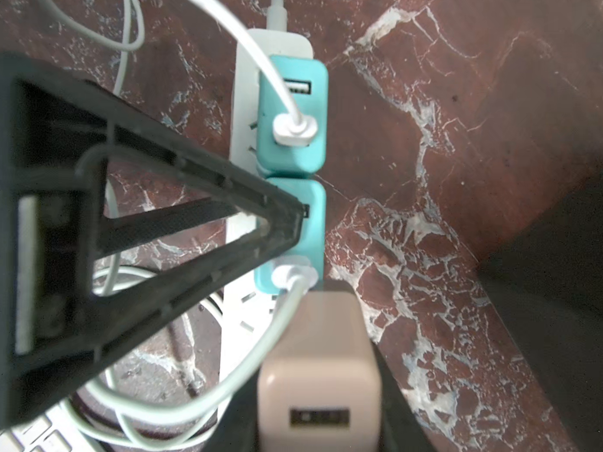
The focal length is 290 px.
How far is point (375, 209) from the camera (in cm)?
18.3
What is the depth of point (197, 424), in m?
0.166
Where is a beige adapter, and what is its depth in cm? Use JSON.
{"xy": [320, 394], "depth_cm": 6.1}
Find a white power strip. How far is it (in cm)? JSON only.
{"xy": [248, 306], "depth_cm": 14.1}
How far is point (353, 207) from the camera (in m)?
0.182
